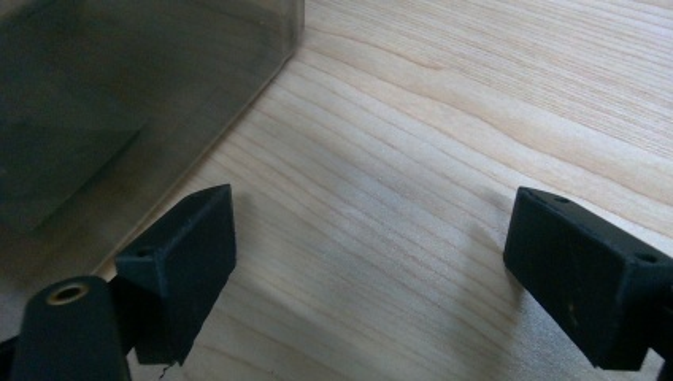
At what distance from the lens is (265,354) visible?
89mm

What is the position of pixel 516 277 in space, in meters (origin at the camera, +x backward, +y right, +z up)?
(-0.096, 0.050, -0.024)

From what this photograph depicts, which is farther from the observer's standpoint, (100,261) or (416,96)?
(416,96)

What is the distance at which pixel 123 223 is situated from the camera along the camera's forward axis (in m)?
0.092

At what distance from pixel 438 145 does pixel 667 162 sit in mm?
76

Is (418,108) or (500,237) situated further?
(418,108)

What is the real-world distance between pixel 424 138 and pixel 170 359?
9.7 cm

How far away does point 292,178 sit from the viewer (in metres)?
0.113

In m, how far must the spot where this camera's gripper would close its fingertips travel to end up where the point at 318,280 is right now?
0.028

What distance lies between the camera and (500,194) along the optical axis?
0.110m

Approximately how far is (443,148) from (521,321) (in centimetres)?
5.8

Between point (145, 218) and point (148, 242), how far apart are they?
38mm

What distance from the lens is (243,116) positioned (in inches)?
4.93

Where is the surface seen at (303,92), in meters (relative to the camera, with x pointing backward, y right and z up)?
(-0.131, -0.012, 0.037)

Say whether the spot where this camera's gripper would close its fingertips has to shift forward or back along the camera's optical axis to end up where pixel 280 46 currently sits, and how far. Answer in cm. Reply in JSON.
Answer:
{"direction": "forward", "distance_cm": 1.9}

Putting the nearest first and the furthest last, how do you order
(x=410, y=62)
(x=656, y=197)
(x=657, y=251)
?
(x=657, y=251), (x=656, y=197), (x=410, y=62)

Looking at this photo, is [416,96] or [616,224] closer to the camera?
[616,224]

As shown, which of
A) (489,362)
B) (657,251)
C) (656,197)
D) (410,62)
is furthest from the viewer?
(410,62)

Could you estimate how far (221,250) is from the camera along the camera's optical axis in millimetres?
82

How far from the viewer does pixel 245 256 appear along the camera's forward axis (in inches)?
3.98

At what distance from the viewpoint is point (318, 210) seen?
0.354ft

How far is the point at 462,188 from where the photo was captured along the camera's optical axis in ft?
0.366

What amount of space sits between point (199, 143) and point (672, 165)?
0.159 meters

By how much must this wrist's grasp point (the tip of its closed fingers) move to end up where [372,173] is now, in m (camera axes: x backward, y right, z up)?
(-0.002, 0.003, 0.012)

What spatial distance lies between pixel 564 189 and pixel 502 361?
59 mm

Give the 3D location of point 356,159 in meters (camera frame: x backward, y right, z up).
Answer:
(-0.117, 0.007, 0.010)

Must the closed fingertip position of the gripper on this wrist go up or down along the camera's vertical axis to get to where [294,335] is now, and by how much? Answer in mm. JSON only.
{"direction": "down", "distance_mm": 32}
